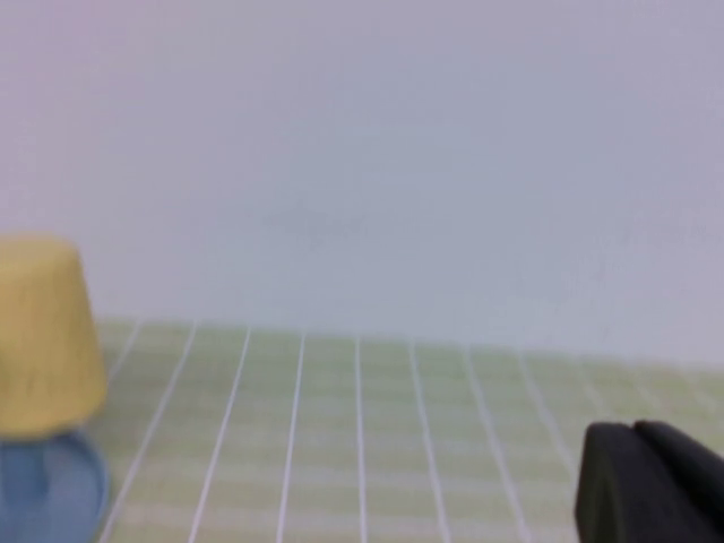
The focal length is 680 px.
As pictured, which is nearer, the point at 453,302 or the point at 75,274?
the point at 75,274

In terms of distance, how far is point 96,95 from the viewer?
1.798ft

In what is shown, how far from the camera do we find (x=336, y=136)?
0.55 meters

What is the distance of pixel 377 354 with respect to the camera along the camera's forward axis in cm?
61.2

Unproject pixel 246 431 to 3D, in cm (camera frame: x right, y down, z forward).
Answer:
(-7.9, 11.0, 50.0)

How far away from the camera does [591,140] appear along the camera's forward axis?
0.55 metres

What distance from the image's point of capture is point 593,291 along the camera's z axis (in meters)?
0.62

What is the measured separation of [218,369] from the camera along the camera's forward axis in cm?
57.2

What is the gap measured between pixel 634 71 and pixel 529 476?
31.1cm

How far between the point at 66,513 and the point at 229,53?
13.48 inches

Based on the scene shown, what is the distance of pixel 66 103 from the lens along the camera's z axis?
55.2 centimetres

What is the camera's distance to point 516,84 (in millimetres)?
527

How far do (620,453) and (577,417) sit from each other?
479 mm

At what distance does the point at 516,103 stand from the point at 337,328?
0.26m

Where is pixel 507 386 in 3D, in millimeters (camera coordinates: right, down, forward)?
(131, 89, 584)

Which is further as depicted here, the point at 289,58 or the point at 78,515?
the point at 289,58

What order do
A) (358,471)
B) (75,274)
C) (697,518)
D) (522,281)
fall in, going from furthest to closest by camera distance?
(522,281)
(358,471)
(75,274)
(697,518)

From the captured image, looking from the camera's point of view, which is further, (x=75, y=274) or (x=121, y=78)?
(x=121, y=78)

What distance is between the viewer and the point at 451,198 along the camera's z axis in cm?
57.7

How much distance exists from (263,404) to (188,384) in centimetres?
6.5

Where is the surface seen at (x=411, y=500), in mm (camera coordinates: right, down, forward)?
(37, 144, 450)

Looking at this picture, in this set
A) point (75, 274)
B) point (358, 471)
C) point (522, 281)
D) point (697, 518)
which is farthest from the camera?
point (522, 281)

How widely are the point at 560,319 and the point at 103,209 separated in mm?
419
